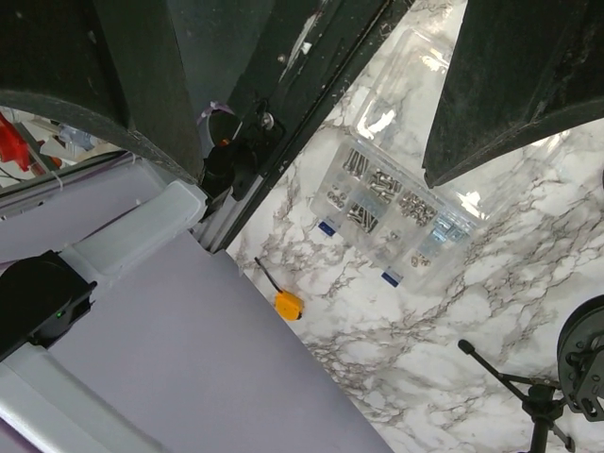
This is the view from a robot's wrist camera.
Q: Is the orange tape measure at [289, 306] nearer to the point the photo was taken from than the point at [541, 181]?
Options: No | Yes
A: No
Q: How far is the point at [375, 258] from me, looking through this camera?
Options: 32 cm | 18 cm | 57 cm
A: 57 cm
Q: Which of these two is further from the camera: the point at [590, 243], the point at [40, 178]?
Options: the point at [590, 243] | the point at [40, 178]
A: the point at [40, 178]
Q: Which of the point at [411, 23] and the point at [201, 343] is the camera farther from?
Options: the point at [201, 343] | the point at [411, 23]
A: the point at [201, 343]
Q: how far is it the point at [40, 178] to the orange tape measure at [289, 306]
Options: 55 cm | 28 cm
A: 55 cm
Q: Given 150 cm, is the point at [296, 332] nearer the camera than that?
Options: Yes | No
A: Yes
